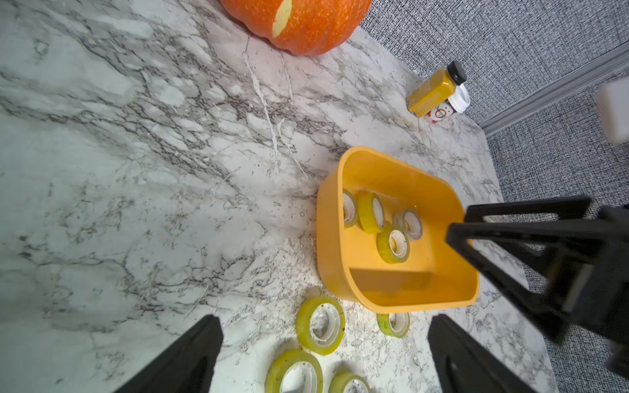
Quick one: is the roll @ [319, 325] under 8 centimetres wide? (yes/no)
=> yes
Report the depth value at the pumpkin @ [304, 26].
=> Depth: 24 centimetres.
